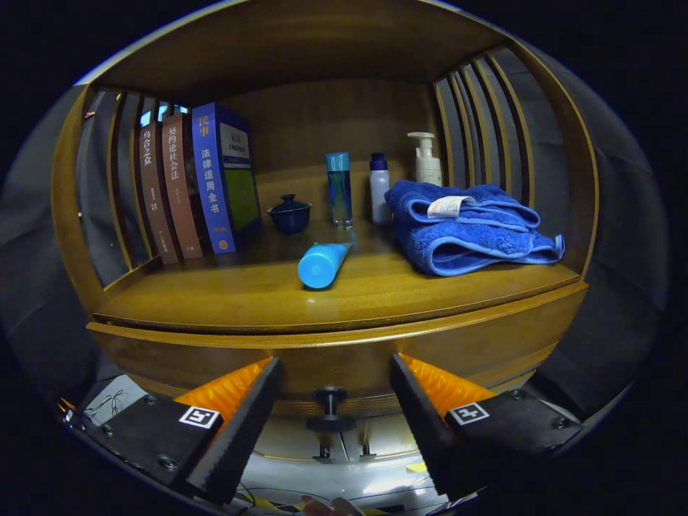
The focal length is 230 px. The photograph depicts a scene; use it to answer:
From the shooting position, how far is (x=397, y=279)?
7.67 inches

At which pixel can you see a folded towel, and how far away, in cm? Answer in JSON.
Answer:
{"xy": [465, 229], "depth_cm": 18.2}

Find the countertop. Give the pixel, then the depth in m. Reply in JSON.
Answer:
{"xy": [243, 294], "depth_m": 0.187}

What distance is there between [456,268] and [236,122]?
16.64 inches

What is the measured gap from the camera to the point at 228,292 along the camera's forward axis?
0.190 m

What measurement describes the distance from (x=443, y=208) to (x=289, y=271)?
161 millimetres

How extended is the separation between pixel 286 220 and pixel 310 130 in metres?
0.227

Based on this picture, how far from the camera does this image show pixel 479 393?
0.079 metres

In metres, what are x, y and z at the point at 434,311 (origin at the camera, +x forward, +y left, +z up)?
(0.143, -0.060, -0.039)

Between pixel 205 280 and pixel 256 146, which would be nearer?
pixel 205 280

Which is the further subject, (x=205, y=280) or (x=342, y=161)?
(x=342, y=161)

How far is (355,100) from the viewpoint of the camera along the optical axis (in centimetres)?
37.5

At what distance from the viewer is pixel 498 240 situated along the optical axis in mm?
177

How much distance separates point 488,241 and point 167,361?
0.289m

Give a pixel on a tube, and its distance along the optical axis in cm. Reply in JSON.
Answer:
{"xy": [322, 264], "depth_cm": 18.6}

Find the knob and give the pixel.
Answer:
[330, 398]

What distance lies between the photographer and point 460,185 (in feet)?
1.324

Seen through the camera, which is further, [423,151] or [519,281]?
[423,151]

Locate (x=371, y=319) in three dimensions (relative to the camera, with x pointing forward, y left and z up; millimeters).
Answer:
(142, -18, -44)

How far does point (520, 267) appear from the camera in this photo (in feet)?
0.598

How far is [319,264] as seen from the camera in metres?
0.187
